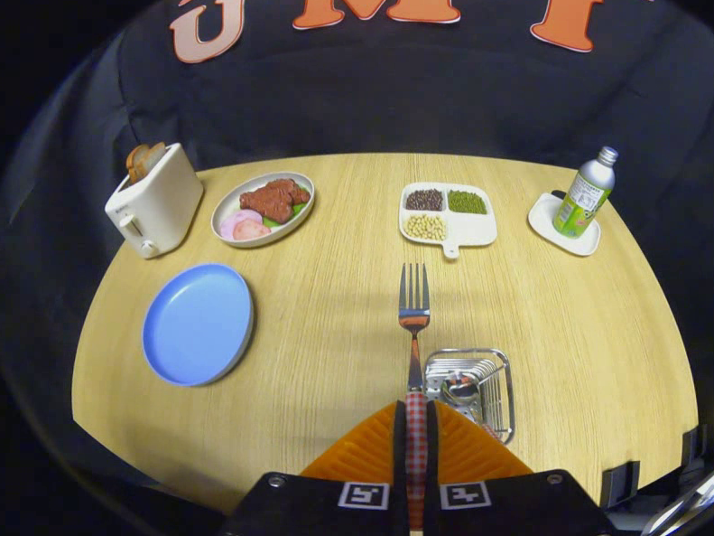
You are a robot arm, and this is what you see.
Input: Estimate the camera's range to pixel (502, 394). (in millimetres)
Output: 268 millimetres.
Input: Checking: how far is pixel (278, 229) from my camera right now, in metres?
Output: 0.455 metres.
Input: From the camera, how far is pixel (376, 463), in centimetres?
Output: 8.2 centimetres.
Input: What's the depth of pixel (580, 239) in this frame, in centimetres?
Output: 38.3 centimetres.
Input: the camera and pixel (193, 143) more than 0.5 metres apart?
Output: Yep.
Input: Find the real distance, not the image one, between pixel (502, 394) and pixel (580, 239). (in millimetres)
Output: 324 millimetres.
